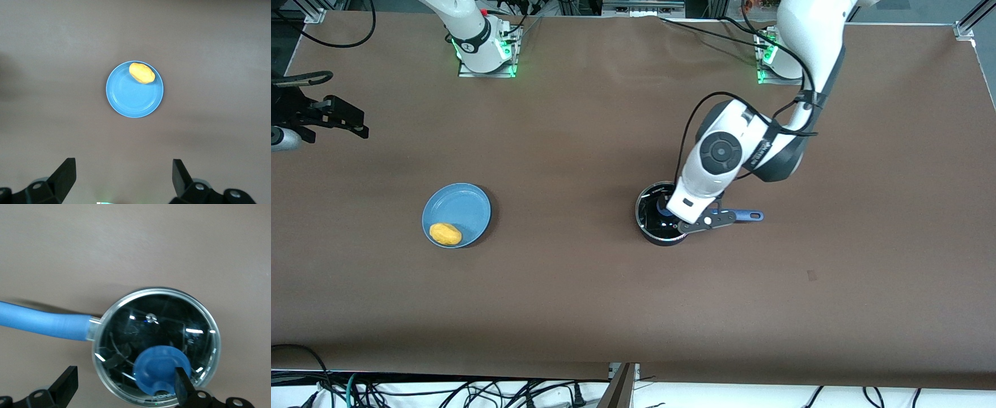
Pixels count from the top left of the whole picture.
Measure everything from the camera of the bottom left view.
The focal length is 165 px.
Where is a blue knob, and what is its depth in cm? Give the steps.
Position in the image: (157, 367)
Edge pixels: (142, 391), (178, 349)
Apparent size = √((178 − 142)² + (391 − 349)²) = 55 px
True size ≈ 6.1 cm
Distance from the camera = focal length × true size / apparent size = 165 × 6.1 / 55 = 18.3 cm
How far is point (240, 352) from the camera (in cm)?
32.2
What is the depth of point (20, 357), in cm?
31.0
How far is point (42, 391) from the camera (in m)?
0.11
